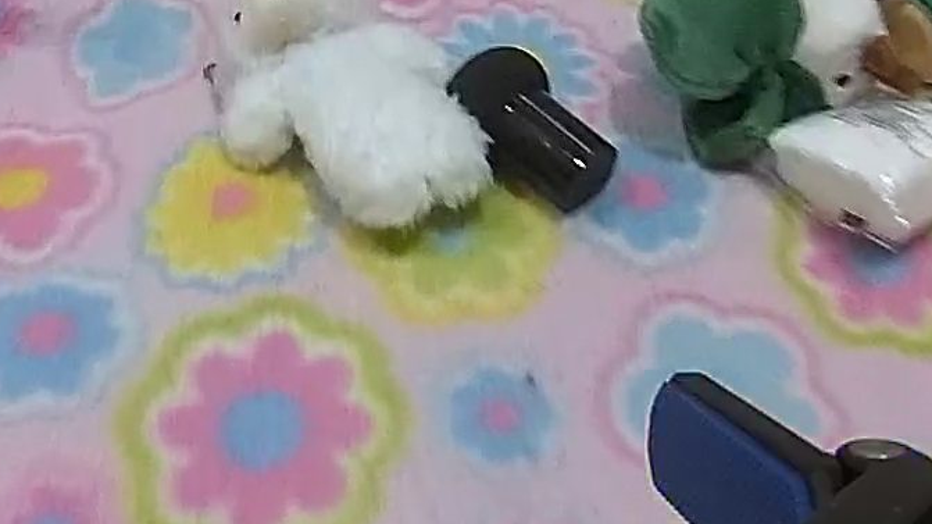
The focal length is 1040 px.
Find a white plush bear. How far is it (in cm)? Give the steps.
Position in the image: (329, 79)
Edge pixels: (232, 158), (443, 53)
Size in pixels = √((443 - 232)² + (158 - 53)²) = 236 px
Actual size ≈ 7.3 cm
Distance = focal length × actual size / size in pixels = 1040 × 7.3 / 236 = 32.2 cm
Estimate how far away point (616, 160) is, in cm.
30.1
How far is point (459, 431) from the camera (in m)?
0.237
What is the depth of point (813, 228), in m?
0.289
